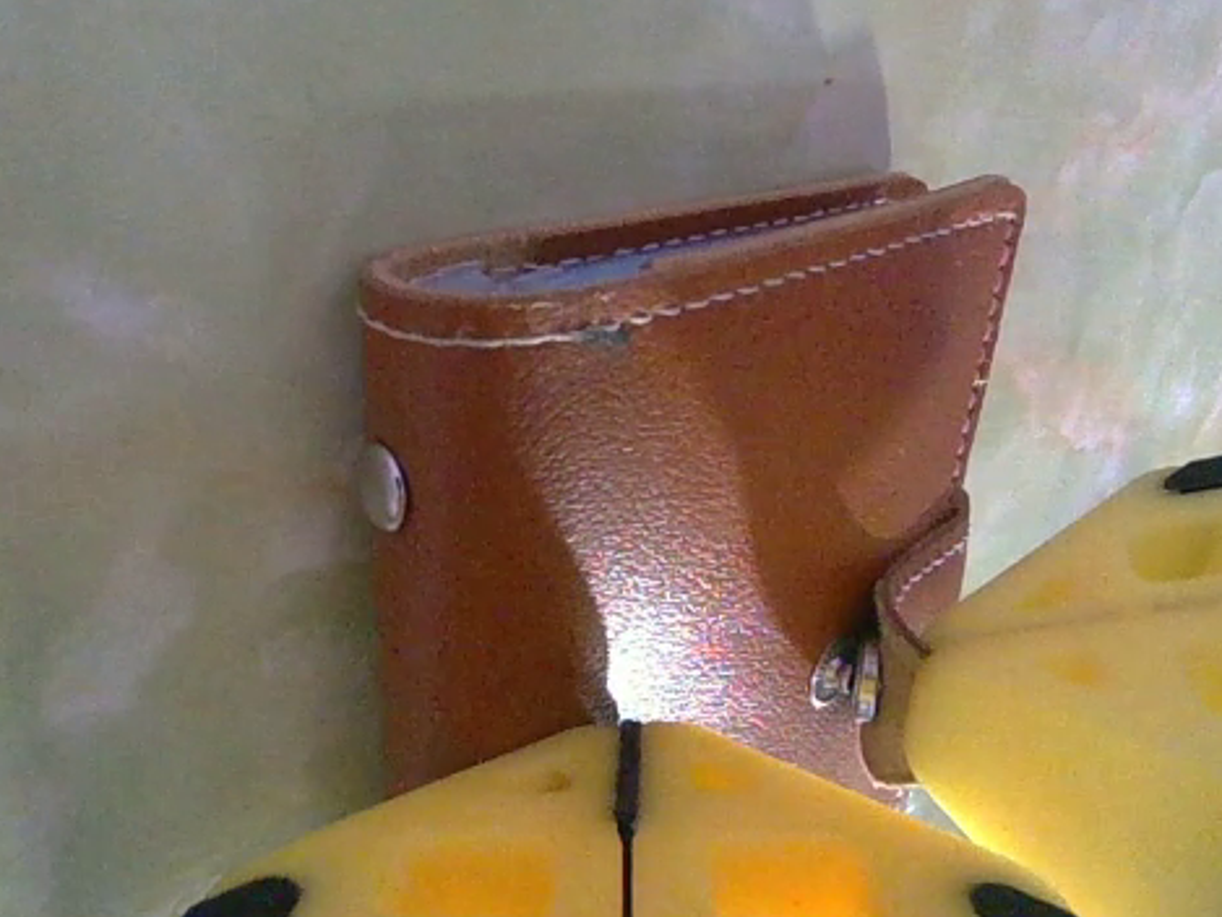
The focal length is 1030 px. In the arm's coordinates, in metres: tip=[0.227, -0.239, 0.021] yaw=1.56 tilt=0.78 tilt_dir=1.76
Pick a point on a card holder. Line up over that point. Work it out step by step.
Card holder: pixel (673, 433)
Where the gripper would land: (629, 712)
Error right in the picture ≈ 0.001 m
Error up in the picture ≈ 0.030 m
Picture right, in the arm's axes = (cos(yaw), sin(yaw)) = (cos(1.56), sin(1.56)) = (0.011, 1.000)
Picture up, in the arm's axes = (-sin(yaw), cos(yaw)) = (-1.000, 0.011)
Move = error right × picture right + error up × picture up = 0.001 × (0.011, 1.000) + 0.030 × (-1.000, 0.011) = (-0.030, 0.001) m
Target = tip + move = (0.227, -0.239) + (-0.030, 0.001) = (0.197, -0.238) m
Distance to move = √((-0.030)² + 0.001²) = 0.030 m
Lined up to begin with (within 0.02 m)? 0.030 ≥ 0.02, so no
